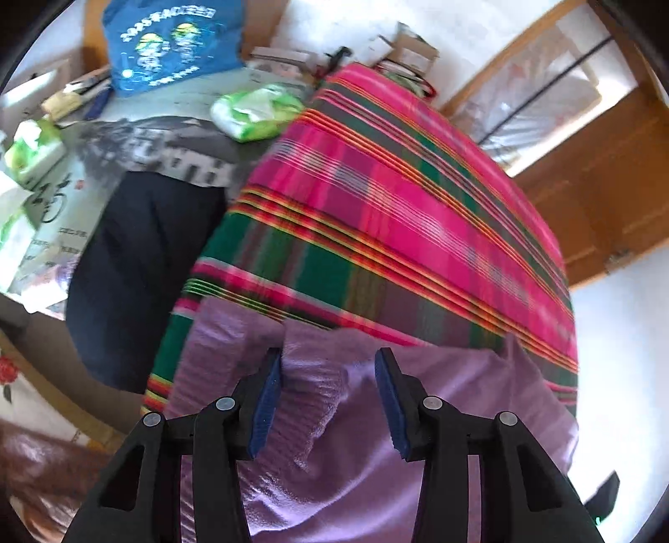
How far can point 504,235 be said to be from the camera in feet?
1.092

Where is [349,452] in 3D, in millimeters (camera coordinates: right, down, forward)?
(9, 91, 121)

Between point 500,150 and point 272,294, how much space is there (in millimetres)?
1928

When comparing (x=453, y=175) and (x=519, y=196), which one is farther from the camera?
(x=519, y=196)

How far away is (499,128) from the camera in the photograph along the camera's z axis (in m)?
1.189

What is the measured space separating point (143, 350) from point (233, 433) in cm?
18.9

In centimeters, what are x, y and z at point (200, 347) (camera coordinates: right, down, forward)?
(-6.6, 2.9, 11.4)

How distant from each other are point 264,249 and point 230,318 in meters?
0.056

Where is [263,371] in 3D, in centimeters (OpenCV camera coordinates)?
(-2.7, 3.3, 9.5)

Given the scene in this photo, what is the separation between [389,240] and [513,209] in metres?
0.390

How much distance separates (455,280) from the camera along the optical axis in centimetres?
23.5

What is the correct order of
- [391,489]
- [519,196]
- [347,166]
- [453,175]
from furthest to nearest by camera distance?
[519,196] → [453,175] → [347,166] → [391,489]

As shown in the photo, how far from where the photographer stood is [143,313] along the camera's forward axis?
0.192 m

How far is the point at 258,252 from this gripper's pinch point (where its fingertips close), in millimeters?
80

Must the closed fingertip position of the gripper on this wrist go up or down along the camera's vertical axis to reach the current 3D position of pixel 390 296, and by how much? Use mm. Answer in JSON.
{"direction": "up", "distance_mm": 28}

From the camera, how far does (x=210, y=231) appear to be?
0.805 feet

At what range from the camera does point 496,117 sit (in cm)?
112.6

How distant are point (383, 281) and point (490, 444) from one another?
0.145 m

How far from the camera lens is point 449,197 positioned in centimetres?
28.4

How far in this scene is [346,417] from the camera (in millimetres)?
130

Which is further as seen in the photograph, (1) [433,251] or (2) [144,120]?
(2) [144,120]

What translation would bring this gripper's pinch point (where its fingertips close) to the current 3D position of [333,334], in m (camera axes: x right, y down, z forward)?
(0.000, -0.009, 0.010)

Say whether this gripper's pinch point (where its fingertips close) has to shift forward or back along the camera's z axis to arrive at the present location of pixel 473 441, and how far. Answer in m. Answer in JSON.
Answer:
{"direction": "back", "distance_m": 0.068}

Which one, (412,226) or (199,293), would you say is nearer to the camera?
(199,293)

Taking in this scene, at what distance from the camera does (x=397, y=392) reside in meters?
0.085

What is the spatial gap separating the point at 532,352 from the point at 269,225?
37.1cm

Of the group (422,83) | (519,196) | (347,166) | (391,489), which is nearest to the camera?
(391,489)
